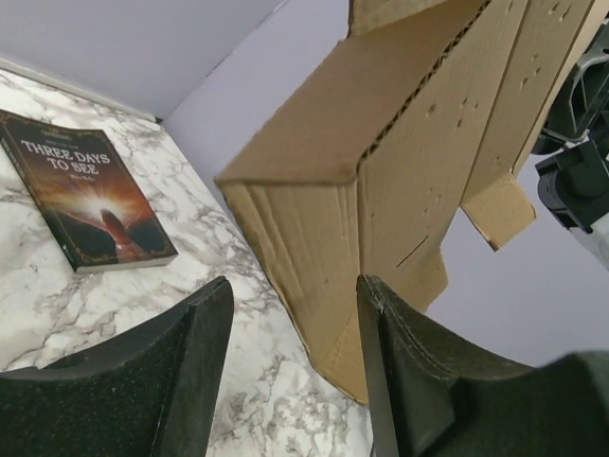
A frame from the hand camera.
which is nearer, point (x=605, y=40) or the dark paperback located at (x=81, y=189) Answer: Comparing point (x=605, y=40) and the dark paperback located at (x=81, y=189), the smaller distance from the camera belongs to point (x=605, y=40).
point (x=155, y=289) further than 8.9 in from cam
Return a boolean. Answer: true
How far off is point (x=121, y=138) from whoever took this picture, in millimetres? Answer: From the viewpoint of this photo, point (x=121, y=138) is 662 mm away.
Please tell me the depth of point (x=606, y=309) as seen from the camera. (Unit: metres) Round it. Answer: The z-distance from the camera to point (x=606, y=309) is 0.67 m.
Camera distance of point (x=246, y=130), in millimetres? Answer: Looking through the camera, point (x=246, y=130) is about 849 mm away.
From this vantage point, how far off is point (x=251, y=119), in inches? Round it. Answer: Looking through the camera, point (x=251, y=119) is about 33 in away.
